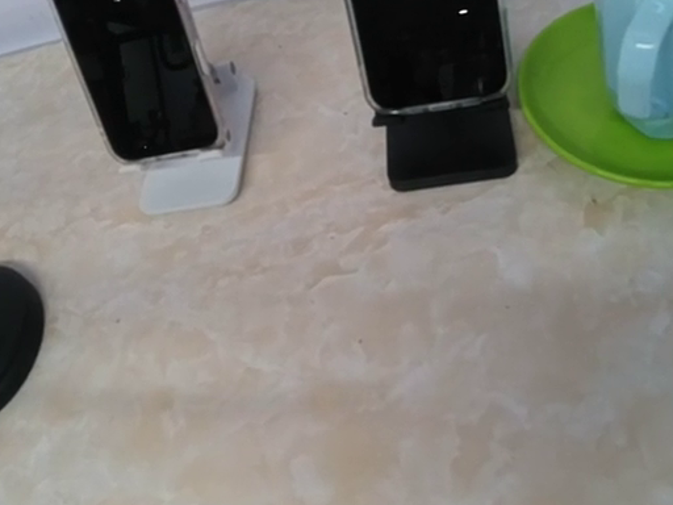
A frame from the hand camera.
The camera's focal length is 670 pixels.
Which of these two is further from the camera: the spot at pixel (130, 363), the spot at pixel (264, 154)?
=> spot at pixel (264, 154)
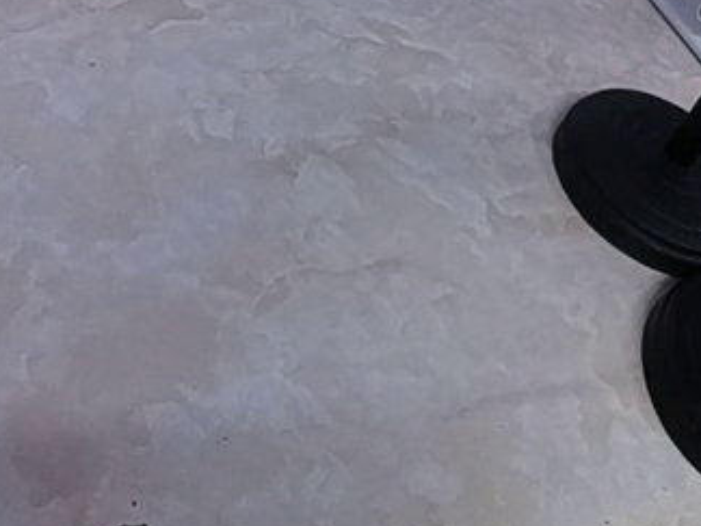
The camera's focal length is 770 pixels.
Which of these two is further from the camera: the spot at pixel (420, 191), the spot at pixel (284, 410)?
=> spot at pixel (420, 191)
